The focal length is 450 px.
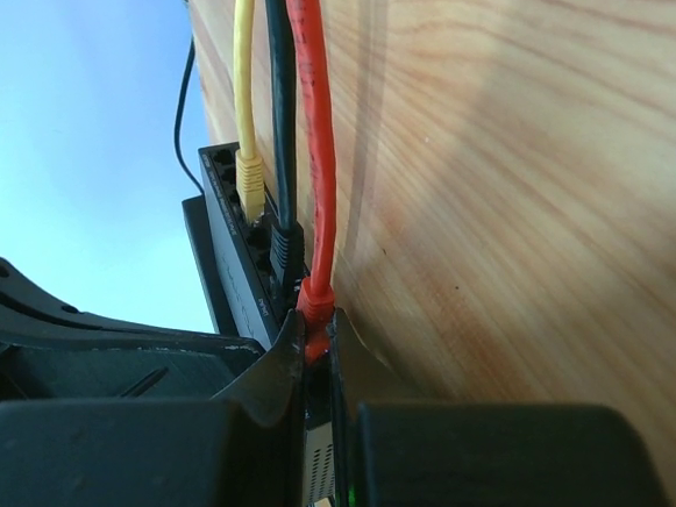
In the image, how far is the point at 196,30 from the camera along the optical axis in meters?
0.298

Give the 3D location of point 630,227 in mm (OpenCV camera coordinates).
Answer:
(33, -3, 51)

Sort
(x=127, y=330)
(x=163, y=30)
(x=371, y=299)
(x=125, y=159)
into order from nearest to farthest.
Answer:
(x=371, y=299)
(x=127, y=330)
(x=163, y=30)
(x=125, y=159)

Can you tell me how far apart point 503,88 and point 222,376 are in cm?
13.2

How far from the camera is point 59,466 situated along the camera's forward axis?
0.101 ft

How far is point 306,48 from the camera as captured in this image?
0.095m

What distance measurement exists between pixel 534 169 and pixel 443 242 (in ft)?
0.092

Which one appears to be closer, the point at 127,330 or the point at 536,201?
the point at 536,201

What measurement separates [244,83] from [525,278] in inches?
5.02

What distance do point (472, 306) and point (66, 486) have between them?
69 millimetres

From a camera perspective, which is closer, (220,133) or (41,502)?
(41,502)

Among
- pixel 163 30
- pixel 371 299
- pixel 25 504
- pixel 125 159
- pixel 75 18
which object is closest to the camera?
pixel 25 504

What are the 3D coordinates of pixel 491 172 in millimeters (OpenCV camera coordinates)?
(24, -12, 70)

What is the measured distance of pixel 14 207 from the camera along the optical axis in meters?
0.418

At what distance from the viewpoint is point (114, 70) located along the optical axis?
14.43 inches

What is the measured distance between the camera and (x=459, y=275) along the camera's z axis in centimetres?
8.5

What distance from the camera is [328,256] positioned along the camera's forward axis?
4.97 inches

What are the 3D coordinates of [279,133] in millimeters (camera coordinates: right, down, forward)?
(-16, -34, 125)

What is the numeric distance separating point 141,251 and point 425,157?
0.502 metres

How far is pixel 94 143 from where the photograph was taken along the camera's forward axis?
0.405 meters

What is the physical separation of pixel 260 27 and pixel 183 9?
0.771 ft

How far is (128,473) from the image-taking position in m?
0.031

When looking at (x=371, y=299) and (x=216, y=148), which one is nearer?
(x=371, y=299)
